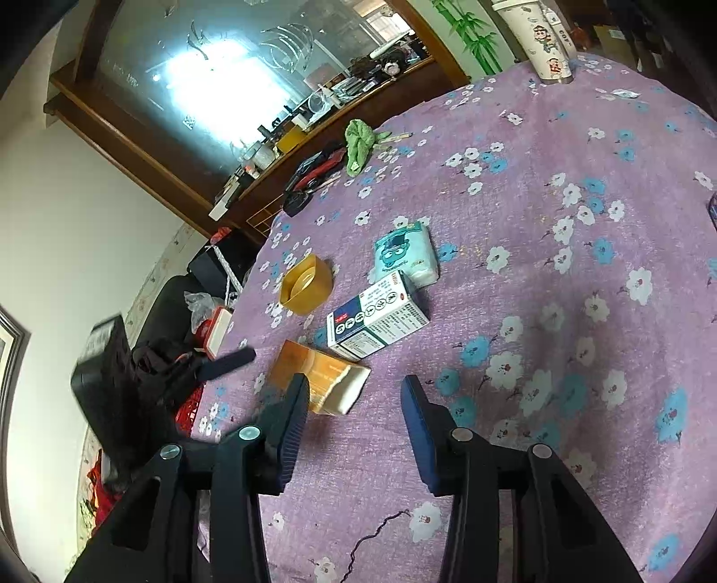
camera-nearest of the point at (452, 135) and the orange carton at pixel (318, 375): the orange carton at pixel (318, 375)
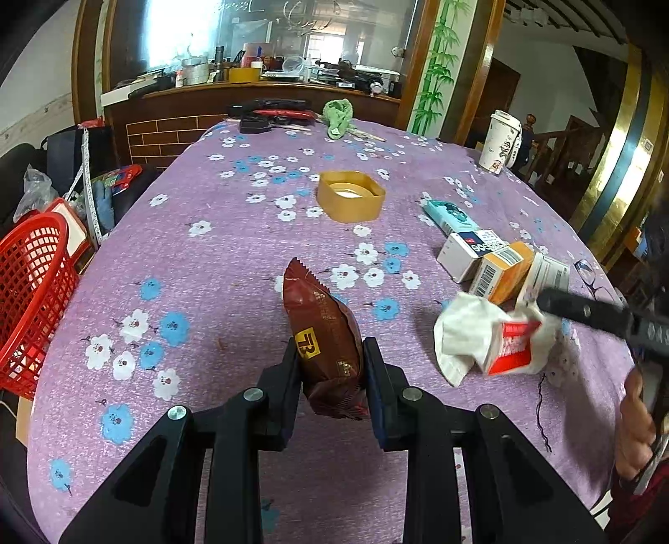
camera-nearest of the purple flowered tablecloth at pixel (217, 267) and the yellow tub at pixel (349, 201): the purple flowered tablecloth
